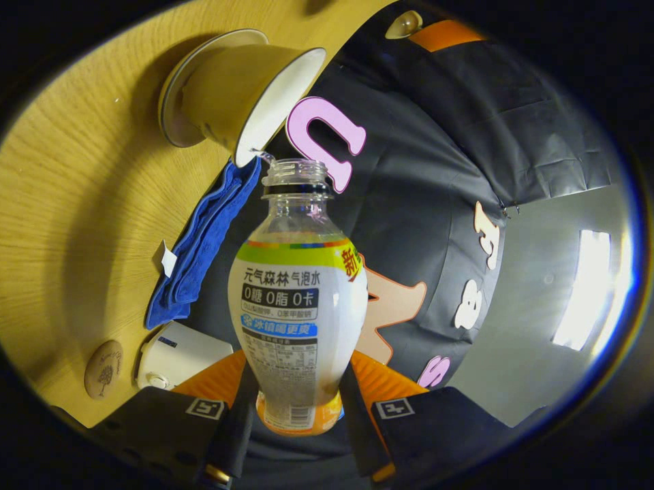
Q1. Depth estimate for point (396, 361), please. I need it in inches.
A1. 24.5 inches

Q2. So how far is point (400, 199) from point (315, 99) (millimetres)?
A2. 477 millimetres

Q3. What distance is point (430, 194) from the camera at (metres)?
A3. 0.781 metres

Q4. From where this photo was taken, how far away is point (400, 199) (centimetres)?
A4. 71.8 centimetres

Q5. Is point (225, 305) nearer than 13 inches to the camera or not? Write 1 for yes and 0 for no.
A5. 0

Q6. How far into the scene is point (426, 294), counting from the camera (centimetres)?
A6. 68.4 centimetres

